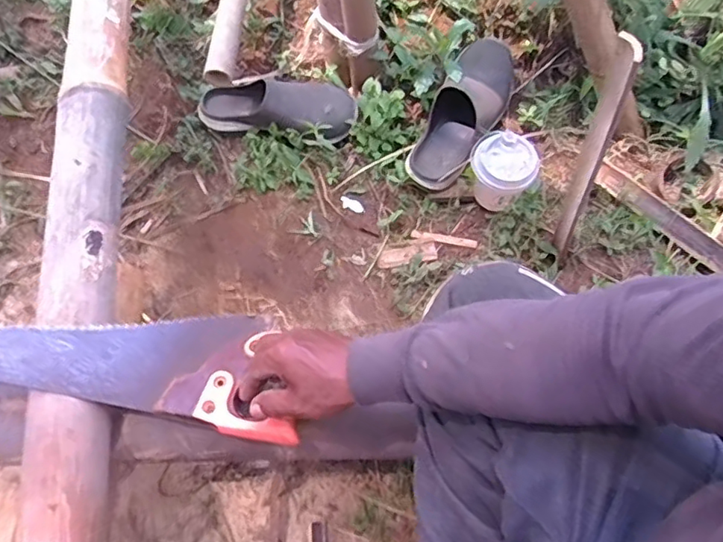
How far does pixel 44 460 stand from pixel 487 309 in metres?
0.43

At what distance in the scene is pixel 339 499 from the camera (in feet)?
2.33

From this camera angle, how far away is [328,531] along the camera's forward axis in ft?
2.28

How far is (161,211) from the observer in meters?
0.94

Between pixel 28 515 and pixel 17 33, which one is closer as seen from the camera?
pixel 28 515

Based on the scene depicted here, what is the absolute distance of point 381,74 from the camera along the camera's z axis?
989 mm

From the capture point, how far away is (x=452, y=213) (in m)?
0.88

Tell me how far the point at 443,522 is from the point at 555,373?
0.722 feet

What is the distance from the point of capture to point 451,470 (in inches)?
20.94

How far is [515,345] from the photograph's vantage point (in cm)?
44.0

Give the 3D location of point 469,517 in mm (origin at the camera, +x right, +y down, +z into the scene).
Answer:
(100, 226, 533)

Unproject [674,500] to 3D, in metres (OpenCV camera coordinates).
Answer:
(0.248, 0.182, 0.452)

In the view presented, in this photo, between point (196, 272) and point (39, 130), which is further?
point (39, 130)

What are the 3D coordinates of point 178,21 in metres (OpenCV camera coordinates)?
(-0.342, -0.469, 1.084)

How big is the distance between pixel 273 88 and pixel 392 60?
0.664 ft

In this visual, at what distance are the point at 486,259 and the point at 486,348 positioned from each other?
1.370 ft

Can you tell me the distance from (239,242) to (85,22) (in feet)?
1.19

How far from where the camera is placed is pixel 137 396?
0.57m

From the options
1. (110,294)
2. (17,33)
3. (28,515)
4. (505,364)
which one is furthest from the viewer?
(17,33)

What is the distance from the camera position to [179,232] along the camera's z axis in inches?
36.35

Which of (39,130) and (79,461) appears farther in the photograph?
(39,130)

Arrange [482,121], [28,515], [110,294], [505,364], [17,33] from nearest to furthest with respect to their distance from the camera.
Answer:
[505,364], [28,515], [110,294], [482,121], [17,33]

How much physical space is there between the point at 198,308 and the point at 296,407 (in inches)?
16.03
